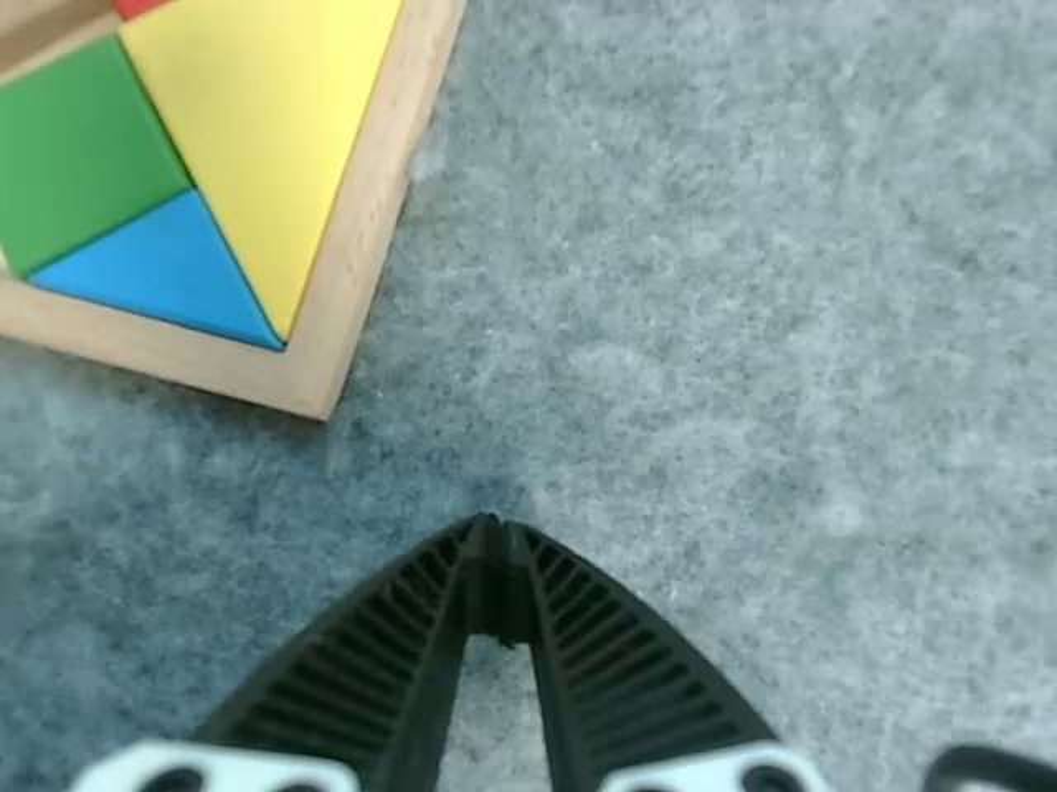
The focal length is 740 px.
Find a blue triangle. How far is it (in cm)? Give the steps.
Pixel: (167, 268)
Edges: (155, 316), (189, 192)
Apparent size = sqrt((189 - 155)^2 + (316 - 192)^2) = 129 px
True size: about 2.2 cm
Depth = focal length * true size / apparent size = 740 * 2.2 / 129 = 12.6 cm
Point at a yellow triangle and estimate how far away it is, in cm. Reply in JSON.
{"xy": [258, 86], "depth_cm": 13.3}
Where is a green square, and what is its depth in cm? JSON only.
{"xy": [90, 160], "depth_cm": 13.0}
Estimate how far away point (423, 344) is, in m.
0.136
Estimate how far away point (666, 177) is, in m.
0.142
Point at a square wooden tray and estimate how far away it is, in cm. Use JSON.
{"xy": [299, 380], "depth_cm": 12.7}
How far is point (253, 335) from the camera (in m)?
0.127
